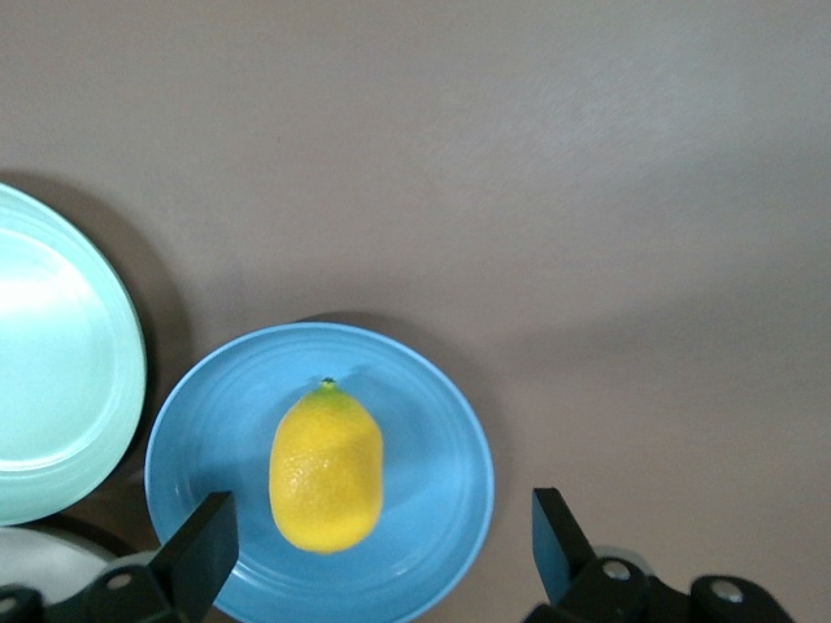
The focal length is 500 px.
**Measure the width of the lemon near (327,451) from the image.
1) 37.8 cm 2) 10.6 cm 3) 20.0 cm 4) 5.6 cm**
4)

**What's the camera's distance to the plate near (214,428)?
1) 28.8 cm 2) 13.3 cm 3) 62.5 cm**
1)

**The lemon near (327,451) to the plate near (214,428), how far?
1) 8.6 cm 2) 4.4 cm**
1)

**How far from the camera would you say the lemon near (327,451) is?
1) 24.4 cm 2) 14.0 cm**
1)

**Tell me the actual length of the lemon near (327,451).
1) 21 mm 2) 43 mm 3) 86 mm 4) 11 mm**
3)

